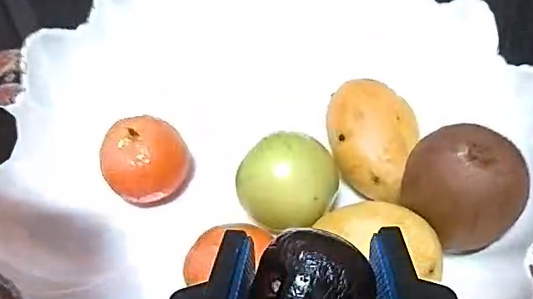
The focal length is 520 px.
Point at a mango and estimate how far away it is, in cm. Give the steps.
Location: (374, 134)
Edges: (352, 190), (385, 84)
Span in the image = √((385 − 352)² + (190 − 84)²) = 111 px
Actual span ≈ 5.9 cm
Distance from the camera = focal length × actual span ÷ span in the image = 520 × 5.9 ÷ 111 = 27.6 cm
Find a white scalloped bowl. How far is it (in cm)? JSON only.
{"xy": [269, 10], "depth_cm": 32.2}
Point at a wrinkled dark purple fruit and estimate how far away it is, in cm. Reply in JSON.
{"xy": [310, 292], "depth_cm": 9.9}
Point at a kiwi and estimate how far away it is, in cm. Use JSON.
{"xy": [464, 187], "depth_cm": 19.3}
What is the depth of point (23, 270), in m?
0.190
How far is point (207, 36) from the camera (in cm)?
31.7
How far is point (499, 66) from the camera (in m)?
0.261
